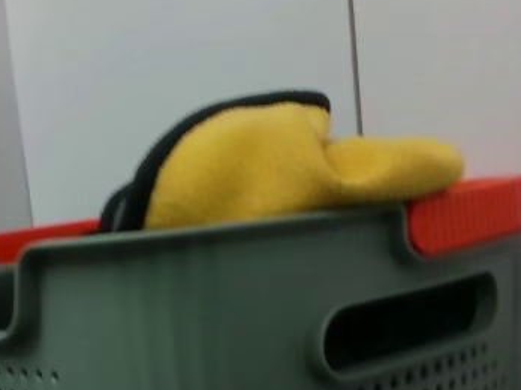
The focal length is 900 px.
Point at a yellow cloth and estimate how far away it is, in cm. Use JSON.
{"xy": [258, 162], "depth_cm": 33.6}
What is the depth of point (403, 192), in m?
0.347
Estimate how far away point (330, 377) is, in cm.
33.8
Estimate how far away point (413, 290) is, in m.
0.370
